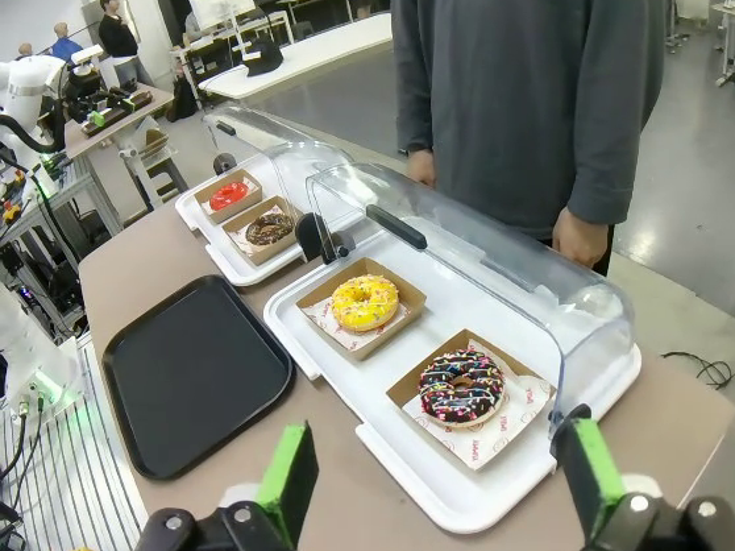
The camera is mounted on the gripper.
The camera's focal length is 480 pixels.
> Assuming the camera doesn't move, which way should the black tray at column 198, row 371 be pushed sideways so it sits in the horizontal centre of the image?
Right
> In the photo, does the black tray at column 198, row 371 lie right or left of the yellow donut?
Left
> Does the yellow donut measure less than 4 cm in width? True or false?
False
